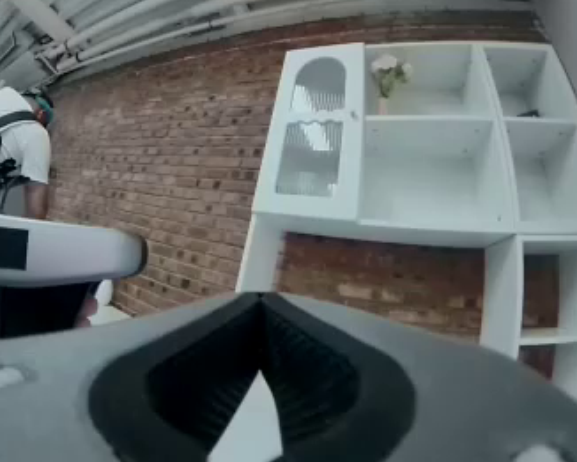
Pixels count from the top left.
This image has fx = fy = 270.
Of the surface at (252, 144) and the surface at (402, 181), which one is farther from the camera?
The surface at (252, 144).
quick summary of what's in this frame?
A wide-angle gripper view of a white shelving unit with a glass-paned door against a brick wall, with a person in a white shirt partly visible at the left edge.
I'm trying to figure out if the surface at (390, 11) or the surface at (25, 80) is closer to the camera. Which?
The surface at (390, 11).
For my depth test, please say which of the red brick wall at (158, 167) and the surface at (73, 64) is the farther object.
The surface at (73, 64).
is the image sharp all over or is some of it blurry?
Some of it is blurry, especially the gripper parts close to the lens.
